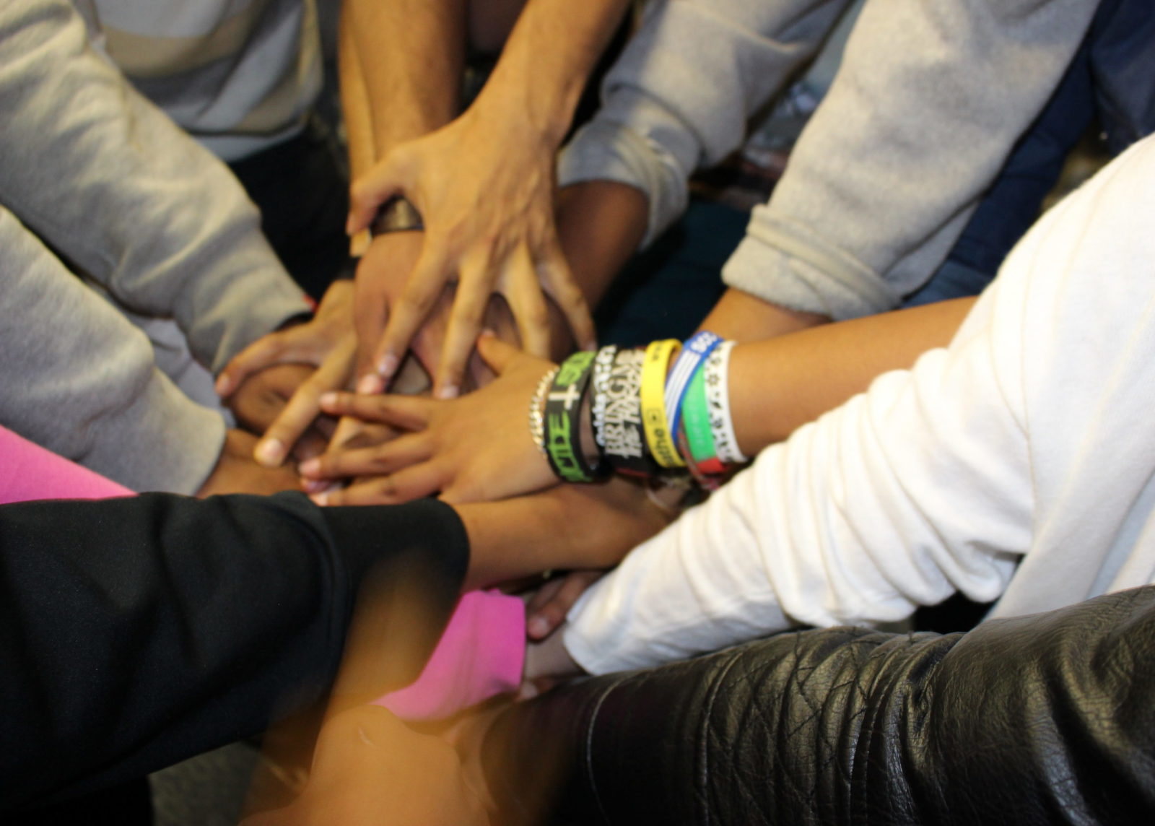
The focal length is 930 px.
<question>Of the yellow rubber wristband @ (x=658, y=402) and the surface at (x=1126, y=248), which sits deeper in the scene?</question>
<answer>The yellow rubber wristband @ (x=658, y=402)</answer>
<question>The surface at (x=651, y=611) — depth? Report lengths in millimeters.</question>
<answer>397 mm</answer>
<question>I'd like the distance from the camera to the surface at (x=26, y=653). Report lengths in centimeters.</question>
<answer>26.1 cm</answer>
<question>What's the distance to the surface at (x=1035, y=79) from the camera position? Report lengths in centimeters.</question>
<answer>43.7 cm</answer>
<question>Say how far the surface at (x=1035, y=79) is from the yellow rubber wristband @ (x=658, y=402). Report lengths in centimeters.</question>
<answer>23.4 cm</answer>
